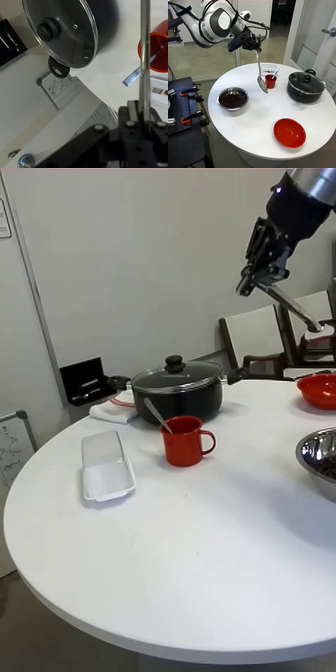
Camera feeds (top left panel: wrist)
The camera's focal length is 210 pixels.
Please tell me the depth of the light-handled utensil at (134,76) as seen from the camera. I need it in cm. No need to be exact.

45 cm.

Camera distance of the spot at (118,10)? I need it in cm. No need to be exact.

51 cm.

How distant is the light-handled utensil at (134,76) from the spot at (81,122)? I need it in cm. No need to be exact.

100 cm.

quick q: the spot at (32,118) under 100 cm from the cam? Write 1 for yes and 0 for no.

0

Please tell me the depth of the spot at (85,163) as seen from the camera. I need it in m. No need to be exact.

0.10 m.

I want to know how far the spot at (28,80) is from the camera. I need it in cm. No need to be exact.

136 cm.

